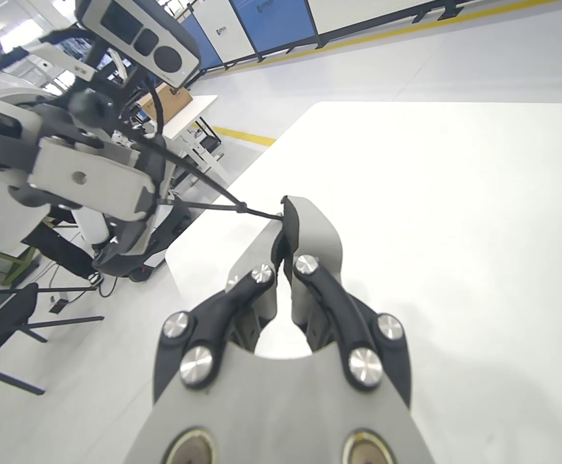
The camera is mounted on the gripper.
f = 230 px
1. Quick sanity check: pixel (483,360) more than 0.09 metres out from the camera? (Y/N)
Y
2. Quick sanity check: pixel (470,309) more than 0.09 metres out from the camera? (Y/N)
Y
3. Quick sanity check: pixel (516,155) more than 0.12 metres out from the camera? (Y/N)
Y
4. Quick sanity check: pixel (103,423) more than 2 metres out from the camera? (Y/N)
N
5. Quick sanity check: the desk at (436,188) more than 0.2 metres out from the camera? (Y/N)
Y
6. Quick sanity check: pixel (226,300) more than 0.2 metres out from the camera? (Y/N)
N
